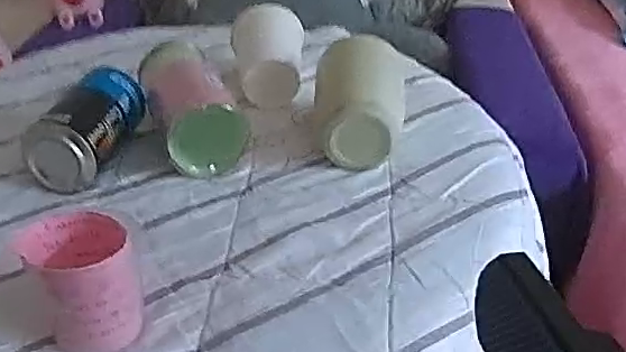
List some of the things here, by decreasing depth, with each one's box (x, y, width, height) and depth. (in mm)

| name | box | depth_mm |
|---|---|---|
| white cup | [231, 4, 74, 105] | 633 |
| pale green cup | [313, 35, 93, 135] | 505 |
| black blue can | [21, 66, 125, 128] | 498 |

